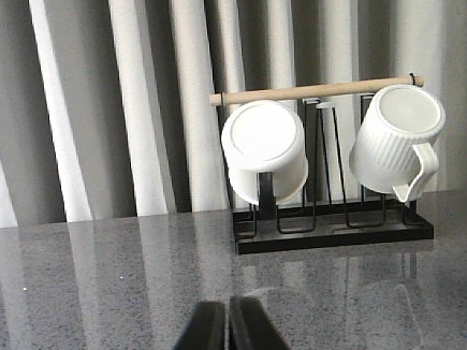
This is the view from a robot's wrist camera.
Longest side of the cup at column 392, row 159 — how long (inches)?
4.7 in end to end.
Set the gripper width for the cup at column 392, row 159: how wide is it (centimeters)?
Probably around 7.9 cm.
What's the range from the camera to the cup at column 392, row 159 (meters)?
Close to 0.545 m.
